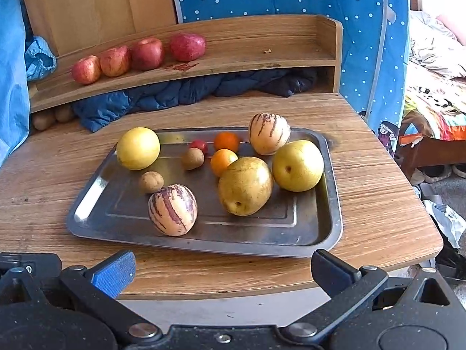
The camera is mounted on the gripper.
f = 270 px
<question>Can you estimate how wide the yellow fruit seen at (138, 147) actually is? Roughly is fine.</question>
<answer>Roughly 6 centimeters</answer>
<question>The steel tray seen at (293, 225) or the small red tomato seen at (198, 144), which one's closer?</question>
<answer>The steel tray</answer>
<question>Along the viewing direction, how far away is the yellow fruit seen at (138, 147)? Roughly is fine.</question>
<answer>Roughly 33 centimeters</answer>
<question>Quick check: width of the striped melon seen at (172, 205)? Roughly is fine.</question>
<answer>Roughly 5 centimeters</answer>
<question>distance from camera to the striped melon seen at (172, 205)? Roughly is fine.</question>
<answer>Roughly 24 centimeters</answer>
